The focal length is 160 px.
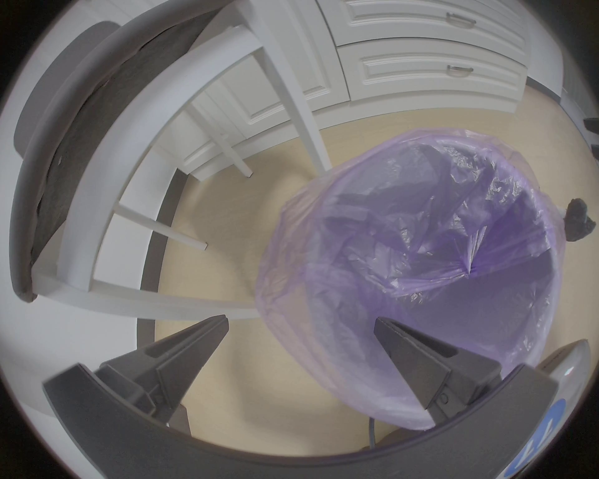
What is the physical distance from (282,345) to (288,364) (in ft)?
0.156

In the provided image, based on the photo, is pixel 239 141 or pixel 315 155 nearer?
pixel 315 155

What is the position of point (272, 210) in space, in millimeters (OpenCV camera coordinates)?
(-80, -91, 482)

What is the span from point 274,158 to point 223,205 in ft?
0.892

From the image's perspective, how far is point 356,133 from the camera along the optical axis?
461mm

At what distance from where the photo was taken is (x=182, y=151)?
55.0 cm

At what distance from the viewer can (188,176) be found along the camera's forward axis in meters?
0.885

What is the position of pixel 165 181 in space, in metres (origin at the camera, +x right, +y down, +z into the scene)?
(-0.782, -0.344, 0.740)

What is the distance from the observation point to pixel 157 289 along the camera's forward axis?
2.132 ft

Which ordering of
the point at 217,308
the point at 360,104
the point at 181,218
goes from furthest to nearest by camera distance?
the point at 181,218
the point at 360,104
the point at 217,308

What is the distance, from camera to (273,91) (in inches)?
15.13

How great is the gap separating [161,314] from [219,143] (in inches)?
19.51

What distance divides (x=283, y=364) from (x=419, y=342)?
1.206ft

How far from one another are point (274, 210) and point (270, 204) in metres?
0.031

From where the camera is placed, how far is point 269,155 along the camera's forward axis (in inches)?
23.33

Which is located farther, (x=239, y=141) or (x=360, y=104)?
(x=239, y=141)

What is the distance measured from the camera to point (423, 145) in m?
0.111

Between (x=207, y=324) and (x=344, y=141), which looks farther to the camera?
(x=344, y=141)

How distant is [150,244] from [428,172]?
105.2cm

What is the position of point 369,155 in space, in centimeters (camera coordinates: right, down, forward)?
(6.3, -7.5, 12.7)

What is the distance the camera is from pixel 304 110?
7.56 inches

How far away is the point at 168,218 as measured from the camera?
76.1 cm

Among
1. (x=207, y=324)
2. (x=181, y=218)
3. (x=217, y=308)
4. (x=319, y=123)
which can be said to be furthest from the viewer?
(x=181, y=218)
